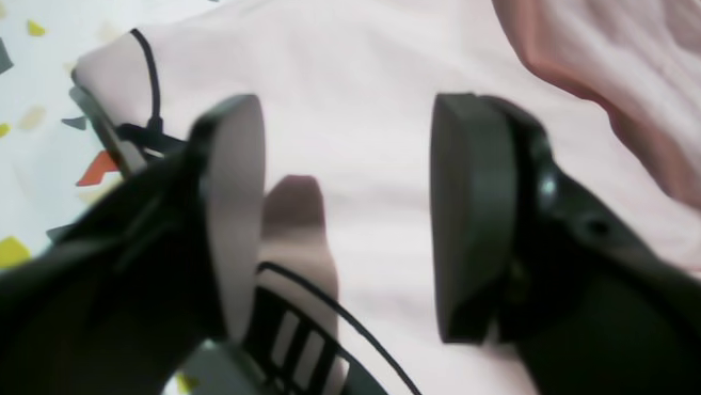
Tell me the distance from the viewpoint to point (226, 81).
Estimated at 21.3 cm.
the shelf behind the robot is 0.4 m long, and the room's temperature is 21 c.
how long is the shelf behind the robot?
the shelf behind the robot is 0.4 m long.
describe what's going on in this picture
two dark gripper fingers reach in from the bottom corners over a pale pinkish-white piece of fabric with black markings on it. the fabric lies on a white surface speckled with colourful shapes, and more of the fabric is bunched up at the upper right.
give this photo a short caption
gripper over pale fabric
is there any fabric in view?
yes, there's a pale piece of fabric in the middle of the view.
